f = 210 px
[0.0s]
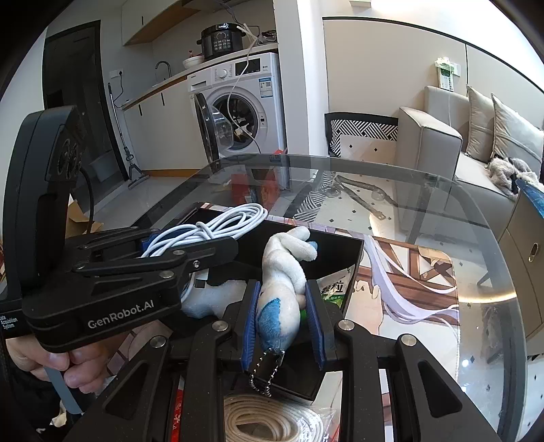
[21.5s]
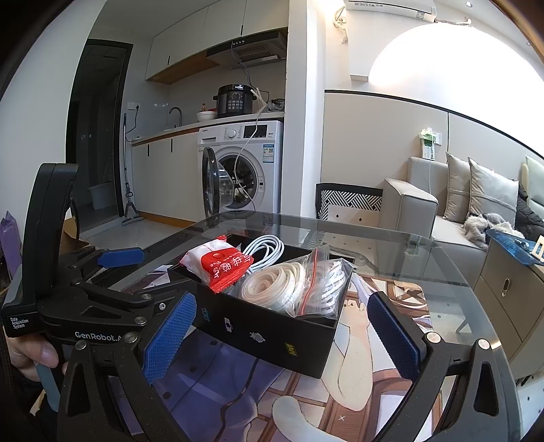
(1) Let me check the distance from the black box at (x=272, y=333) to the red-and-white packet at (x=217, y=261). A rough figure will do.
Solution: Roughly 8 centimetres.
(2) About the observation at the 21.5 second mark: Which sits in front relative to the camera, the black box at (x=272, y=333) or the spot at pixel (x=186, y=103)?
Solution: The black box at (x=272, y=333).
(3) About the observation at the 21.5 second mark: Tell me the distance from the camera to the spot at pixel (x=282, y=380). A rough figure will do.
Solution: Roughly 16 centimetres.
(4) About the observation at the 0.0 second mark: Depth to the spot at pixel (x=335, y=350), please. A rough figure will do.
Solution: Roughly 7 centimetres.
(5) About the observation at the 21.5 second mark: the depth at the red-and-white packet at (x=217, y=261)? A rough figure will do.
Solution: Roughly 19 centimetres.
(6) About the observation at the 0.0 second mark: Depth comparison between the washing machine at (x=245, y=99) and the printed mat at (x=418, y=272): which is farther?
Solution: The washing machine.
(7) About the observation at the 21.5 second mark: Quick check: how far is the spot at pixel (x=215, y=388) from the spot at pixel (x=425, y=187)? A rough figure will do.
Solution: Roughly 161 centimetres.
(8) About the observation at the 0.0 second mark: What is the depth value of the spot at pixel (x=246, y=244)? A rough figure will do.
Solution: Roughly 21 centimetres.
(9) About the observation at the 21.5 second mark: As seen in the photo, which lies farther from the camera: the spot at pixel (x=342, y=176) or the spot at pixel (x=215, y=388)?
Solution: The spot at pixel (x=342, y=176).
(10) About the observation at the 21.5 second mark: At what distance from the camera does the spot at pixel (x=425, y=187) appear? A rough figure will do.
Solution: Roughly 122 centimetres.
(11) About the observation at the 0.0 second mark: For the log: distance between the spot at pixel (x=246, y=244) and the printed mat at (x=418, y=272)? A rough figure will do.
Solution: Roughly 20 centimetres.
